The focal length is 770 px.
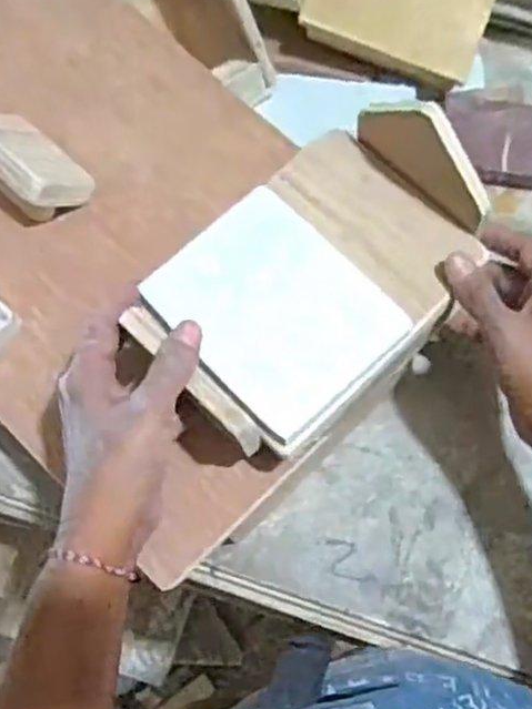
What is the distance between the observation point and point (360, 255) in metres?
0.438

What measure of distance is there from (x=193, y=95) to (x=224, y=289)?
0.169m

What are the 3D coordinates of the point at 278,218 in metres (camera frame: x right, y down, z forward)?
(0.008, -0.071, 0.441)

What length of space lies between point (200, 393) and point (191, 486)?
7.5 cm

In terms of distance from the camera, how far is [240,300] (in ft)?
1.461

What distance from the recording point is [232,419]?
37.7cm

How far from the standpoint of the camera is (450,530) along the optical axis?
47.4cm

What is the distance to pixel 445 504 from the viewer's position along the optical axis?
0.481m

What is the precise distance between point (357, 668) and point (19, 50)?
0.455 metres

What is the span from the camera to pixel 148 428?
36.2cm

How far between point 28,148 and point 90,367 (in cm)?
17.4

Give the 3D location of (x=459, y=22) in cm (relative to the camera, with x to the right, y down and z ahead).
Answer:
(13.4, -22.0, 56.1)

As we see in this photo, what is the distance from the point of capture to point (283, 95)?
22.64 inches

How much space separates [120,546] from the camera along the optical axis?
349 mm

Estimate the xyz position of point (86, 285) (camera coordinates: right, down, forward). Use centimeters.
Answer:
(-10.9, -3.8, 49.8)

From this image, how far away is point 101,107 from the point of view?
0.551 metres
